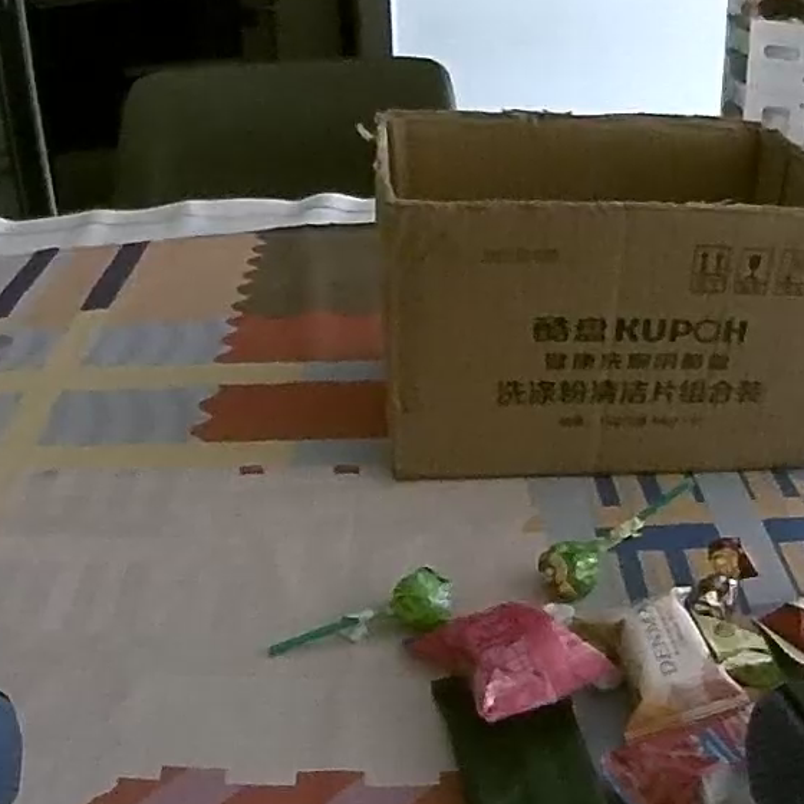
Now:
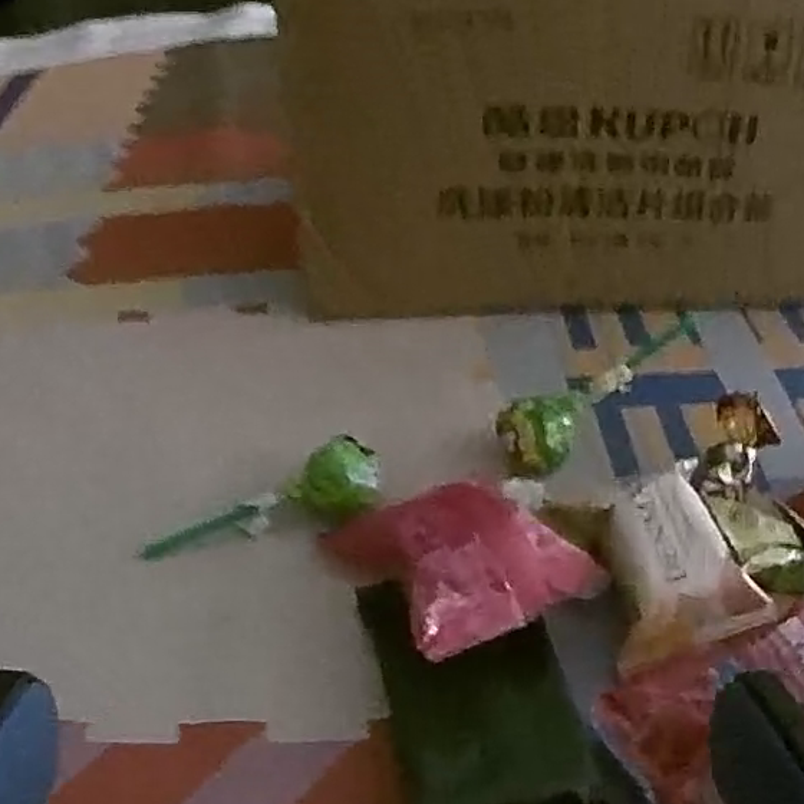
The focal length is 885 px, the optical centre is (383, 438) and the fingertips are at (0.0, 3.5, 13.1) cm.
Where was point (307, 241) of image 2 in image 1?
[395, 419]
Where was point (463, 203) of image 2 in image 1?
[517, 392]
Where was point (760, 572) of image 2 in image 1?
[734, 669]
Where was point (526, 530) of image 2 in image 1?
[559, 636]
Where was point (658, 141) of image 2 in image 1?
[668, 342]
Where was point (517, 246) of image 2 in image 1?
[559, 425]
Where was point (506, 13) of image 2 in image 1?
[552, 249]
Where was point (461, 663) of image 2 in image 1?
[510, 726]
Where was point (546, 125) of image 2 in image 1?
[581, 332]
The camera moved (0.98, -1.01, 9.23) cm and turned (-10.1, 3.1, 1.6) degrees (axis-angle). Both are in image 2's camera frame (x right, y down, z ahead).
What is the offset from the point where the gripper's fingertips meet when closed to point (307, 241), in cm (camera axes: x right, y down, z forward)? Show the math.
Same point in image 1: (395, 419)
Lens distortion: small
Corrected for the turn = (395, 419) rotated by (10.1, -3.1, -1.6) degrees = (344, 261)
Parallax in x = 344 − 307 = 37 px
Pixels from centre = 344 − 383 = -39 px
Depth = (focal length × move right − pixels from centre × move ahead) ÷ parallax = (885 × 0.98 − (-39) × 9.23) ÷ 37 = (867.3 − (-359.97)) ÷ 37 = 1227.27 ÷ 37 = 33.2 cm
Right of the camera = (x − centre x) × depth ÷ focal length = (307 − 383) × 33.2 ÷ 885 = -2.9 cm
Down from the camera = (y − centre y) × depth ÷ focal length = (241 − 438) × 33.2 ÷ 885 = -7.4 cm
From the fingertips = (right, down, depth) − fingertips = (-2.9, -7.4, 33.2) − (0.0, 3.5, 13.1) = (-2.9, -10.9, 20.1) cm
Between the fingers? no
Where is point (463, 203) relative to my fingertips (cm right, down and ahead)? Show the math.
Same point in image 1: (517, 392)
Lens distortion: too large to triangulate
Depth by eye ≈ 31.4 cm
Right of the camera ≈ 2.9 cm
Down from the camera ≈ -8.6 cm
From the fingertips = (right, down, depth) − fingertips = (2.9, -8.6, 31.4) − (0.0, 3.5, 13.1) = (2.9, -12.1, 18.3) cm
Between the fingers? no
